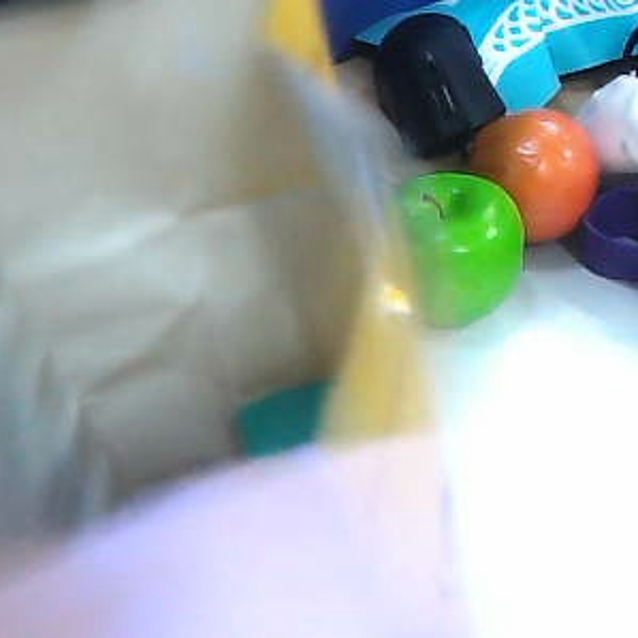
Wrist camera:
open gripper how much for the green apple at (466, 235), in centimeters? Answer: 6.1 centimeters
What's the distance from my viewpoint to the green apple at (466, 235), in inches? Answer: 19.2 inches
